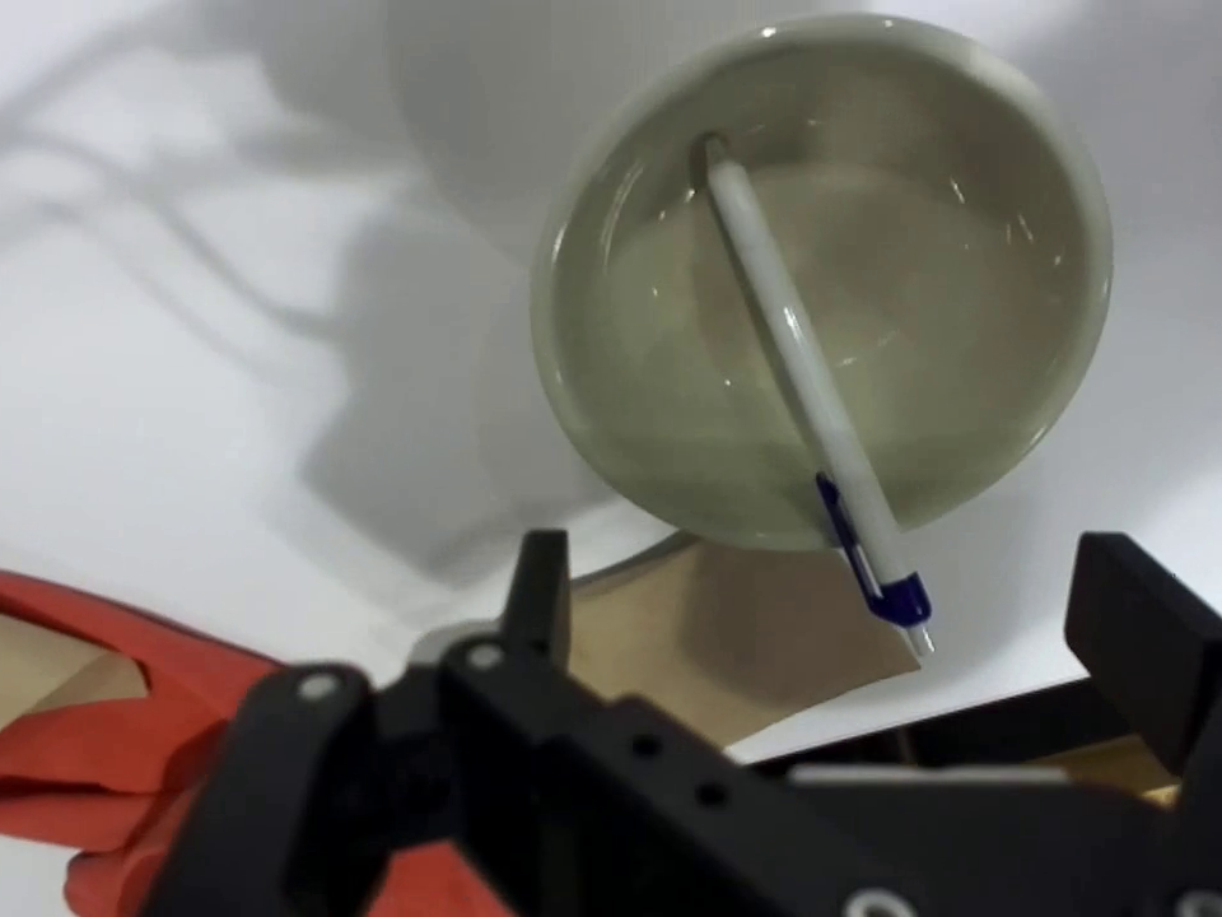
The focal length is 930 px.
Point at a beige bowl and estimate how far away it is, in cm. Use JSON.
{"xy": [923, 173], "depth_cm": 24.2}
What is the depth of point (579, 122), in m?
0.258
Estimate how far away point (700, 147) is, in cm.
24.2
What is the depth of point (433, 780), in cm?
11.4
